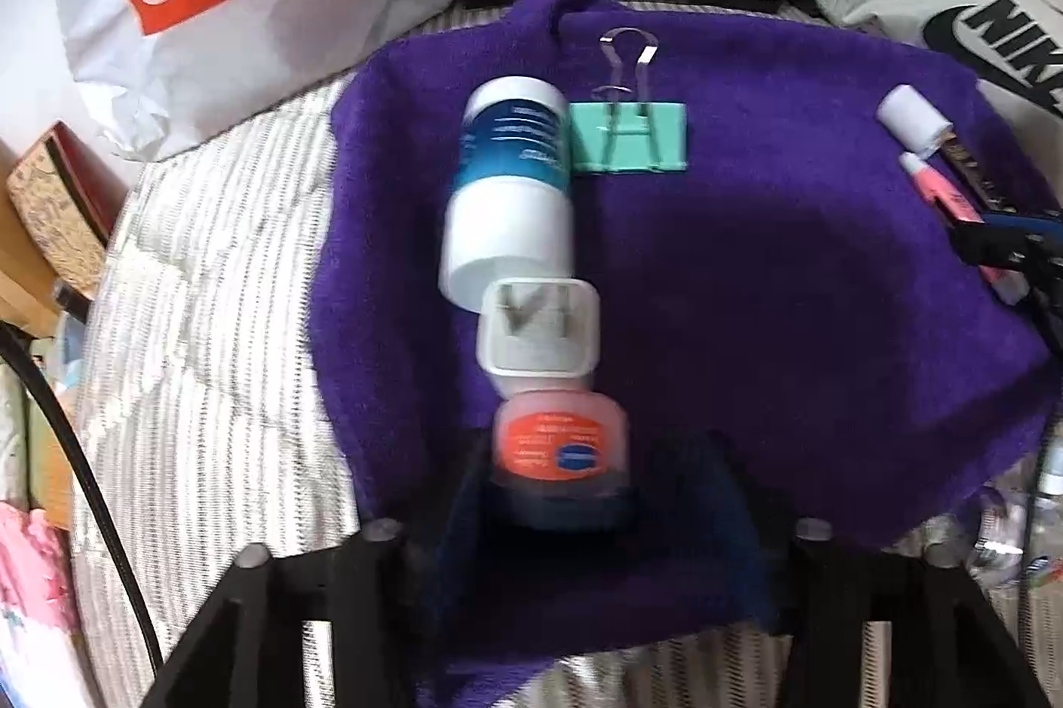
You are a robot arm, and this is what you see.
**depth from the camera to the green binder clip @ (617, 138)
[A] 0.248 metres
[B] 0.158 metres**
[B] 0.158 metres

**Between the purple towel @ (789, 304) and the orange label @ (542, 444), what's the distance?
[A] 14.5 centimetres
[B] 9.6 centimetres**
[B] 9.6 centimetres

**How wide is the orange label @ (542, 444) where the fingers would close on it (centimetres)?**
1.6 centimetres.

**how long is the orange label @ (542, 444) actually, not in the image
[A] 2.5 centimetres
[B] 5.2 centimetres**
[A] 2.5 centimetres

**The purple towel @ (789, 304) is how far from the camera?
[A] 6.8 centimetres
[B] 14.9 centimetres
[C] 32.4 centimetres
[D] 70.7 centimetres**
[B] 14.9 centimetres

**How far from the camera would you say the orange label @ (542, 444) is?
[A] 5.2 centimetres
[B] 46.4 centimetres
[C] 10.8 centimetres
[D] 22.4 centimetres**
[C] 10.8 centimetres

